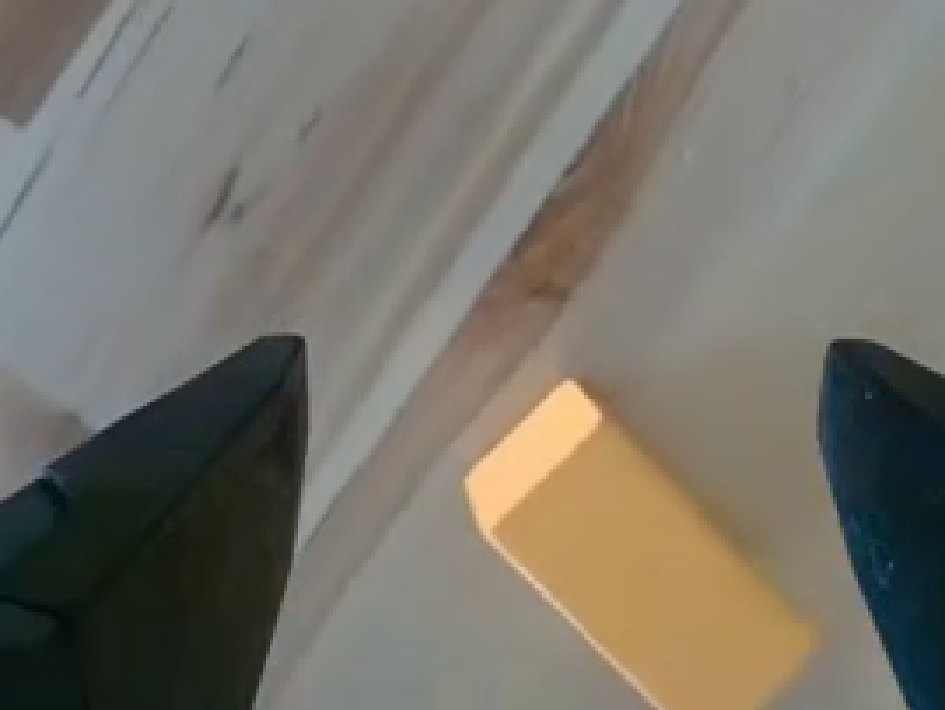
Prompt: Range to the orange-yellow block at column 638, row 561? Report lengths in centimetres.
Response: 19.5 centimetres.

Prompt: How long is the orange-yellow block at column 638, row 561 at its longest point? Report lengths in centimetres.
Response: 6.6 centimetres.

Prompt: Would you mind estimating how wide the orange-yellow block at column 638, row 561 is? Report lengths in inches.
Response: 1.2 inches.

